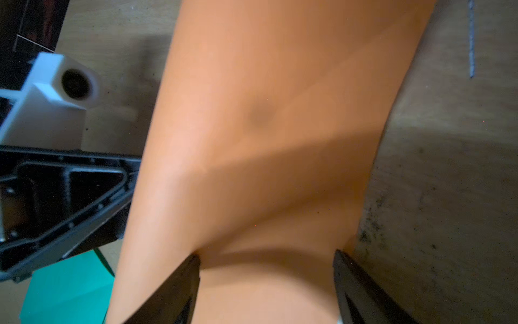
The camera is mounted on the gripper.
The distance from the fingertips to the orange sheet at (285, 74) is 88 mm.
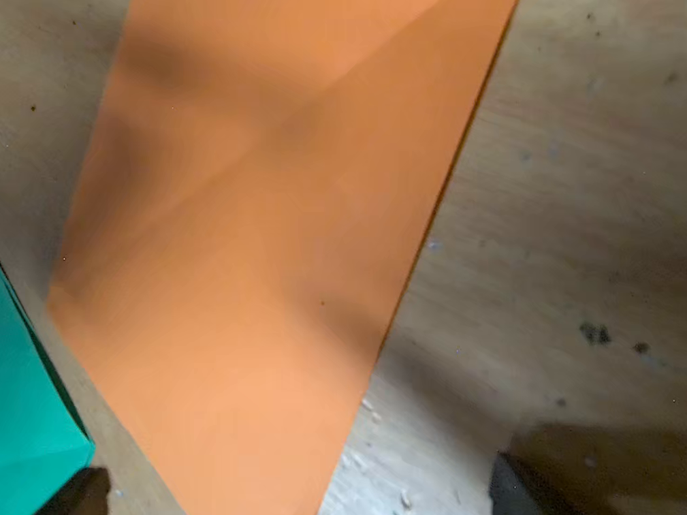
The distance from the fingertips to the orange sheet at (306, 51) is 116 mm.
